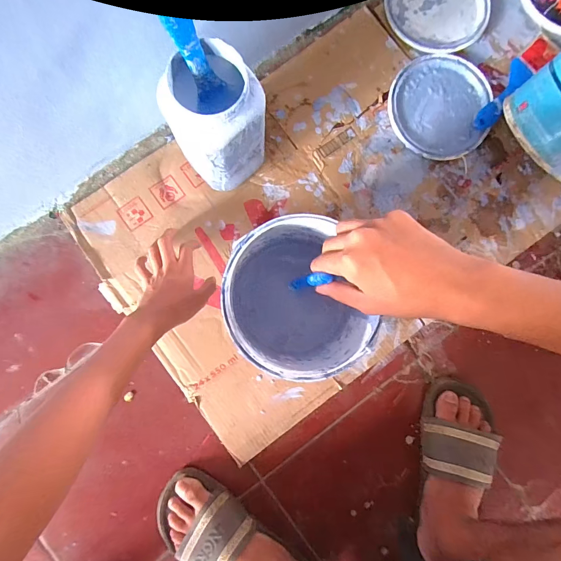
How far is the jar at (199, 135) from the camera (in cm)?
44.9
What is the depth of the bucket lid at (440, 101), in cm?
56.5
